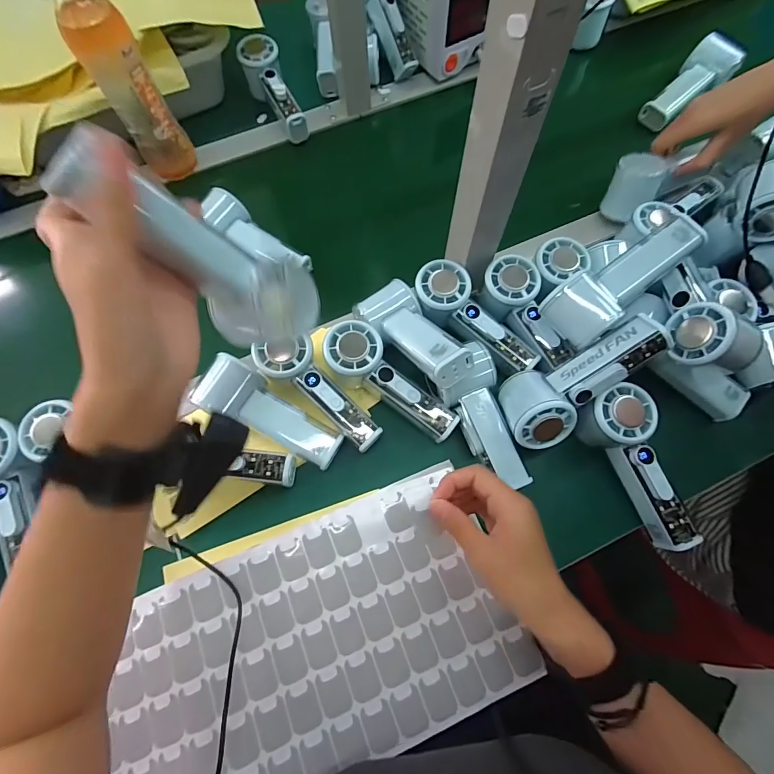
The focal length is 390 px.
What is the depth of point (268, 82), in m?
0.535
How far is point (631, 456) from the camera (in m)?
0.347
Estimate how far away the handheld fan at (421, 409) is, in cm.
40.6
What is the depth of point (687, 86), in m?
0.515
